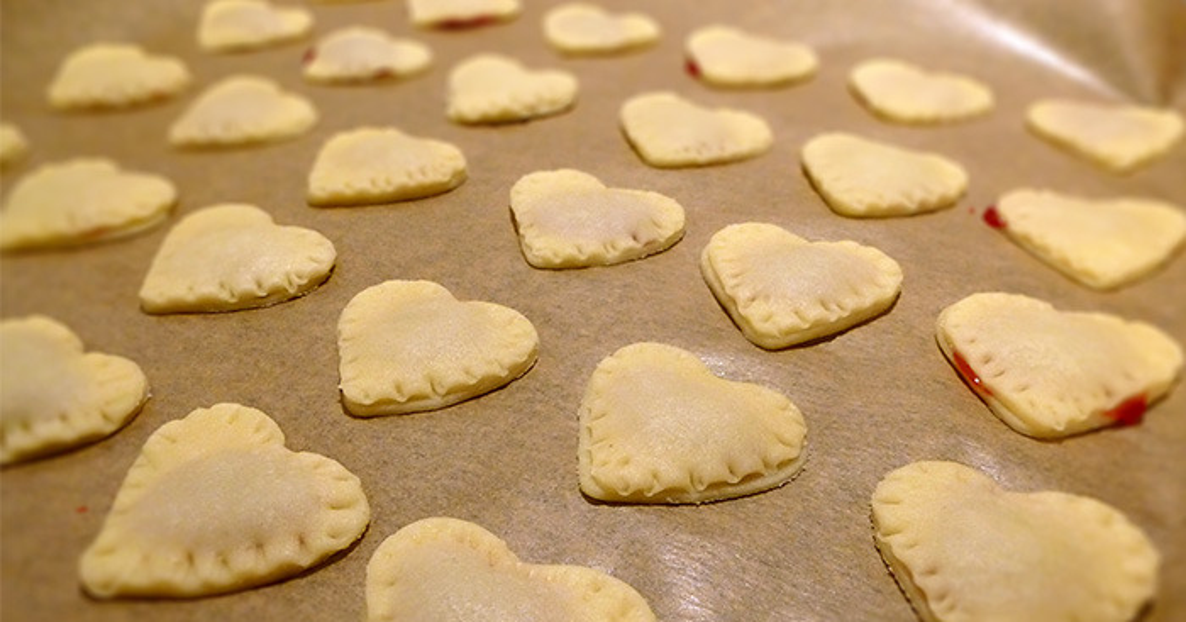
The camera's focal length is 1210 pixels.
What's the camera depth reading for the heart-shaped cookie @ (x=221, y=509)? Reply in plain English.
Answer:
In this image, the depth of the heart-shaped cookie @ (x=221, y=509) is roughly 22.2 cm.
What's the camera's distance to pixel (x=1181, y=309)? Reply in plain English.
Answer:
Pixel (x=1181, y=309) has a depth from the camera of 28.6 cm.
Compute the depth of pixel (x=910, y=378) in camera coordinates. Reply in plain English.
Answer:
Pixel (x=910, y=378) is at a depth of 25.7 cm.
What's the camera depth reading for pixel (x=788, y=509)? Reply in plain English.
Answer:
The depth of pixel (x=788, y=509) is 23.5 cm.
how far away is pixel (x=480, y=490) from the camera in this shot
Reply in plain English.
Answer:
The picture puts pixel (x=480, y=490) at a depth of 23.6 cm.
